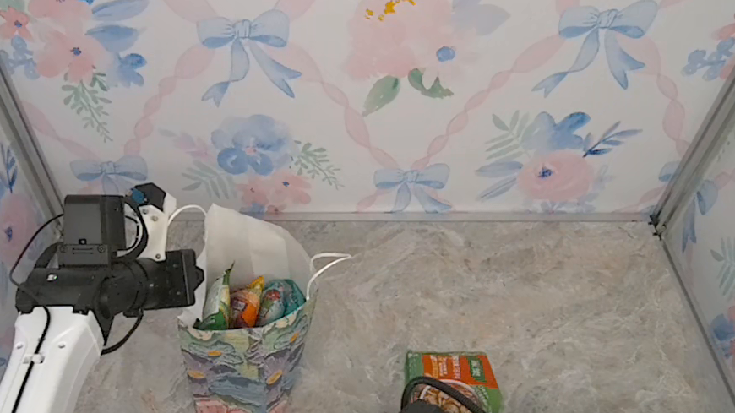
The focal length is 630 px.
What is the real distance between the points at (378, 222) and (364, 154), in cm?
14.0
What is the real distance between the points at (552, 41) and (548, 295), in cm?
42.5
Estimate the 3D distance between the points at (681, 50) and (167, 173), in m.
0.901
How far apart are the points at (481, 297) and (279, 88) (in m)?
0.501
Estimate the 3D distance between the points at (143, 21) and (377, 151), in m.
0.450
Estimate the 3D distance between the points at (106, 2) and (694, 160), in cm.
102.6
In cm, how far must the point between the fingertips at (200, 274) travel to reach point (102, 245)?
21.8
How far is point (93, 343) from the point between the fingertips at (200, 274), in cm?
28.5
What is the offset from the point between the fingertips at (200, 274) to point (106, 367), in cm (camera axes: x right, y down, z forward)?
-19.1, 14.9, 19.2
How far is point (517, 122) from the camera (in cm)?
111.3
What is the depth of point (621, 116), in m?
1.093
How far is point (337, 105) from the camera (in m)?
1.085
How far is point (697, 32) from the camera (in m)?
0.978
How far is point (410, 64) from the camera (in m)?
1.028
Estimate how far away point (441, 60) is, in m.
1.022
